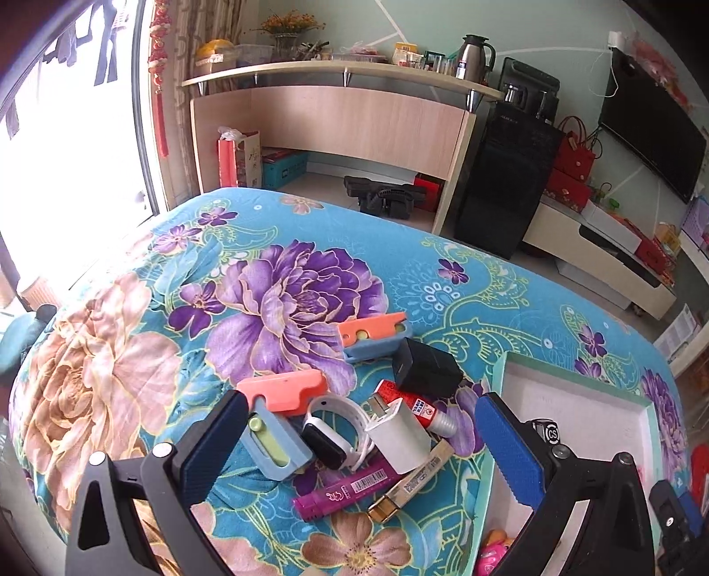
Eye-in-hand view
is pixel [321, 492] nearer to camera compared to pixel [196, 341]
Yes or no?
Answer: Yes
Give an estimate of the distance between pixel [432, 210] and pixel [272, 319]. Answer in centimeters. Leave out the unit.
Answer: 129.5
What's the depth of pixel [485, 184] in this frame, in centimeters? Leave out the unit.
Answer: 102.0
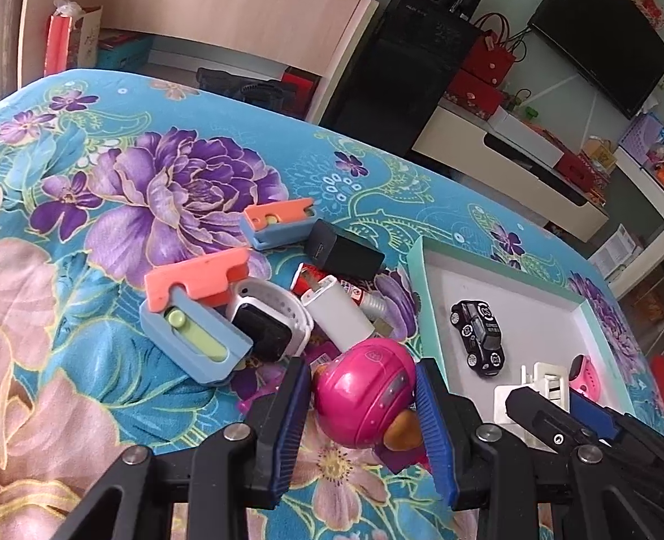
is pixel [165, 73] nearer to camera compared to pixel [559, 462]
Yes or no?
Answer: No
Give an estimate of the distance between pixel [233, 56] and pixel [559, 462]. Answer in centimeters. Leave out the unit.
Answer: 174.3
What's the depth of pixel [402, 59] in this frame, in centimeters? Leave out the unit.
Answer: 108.4
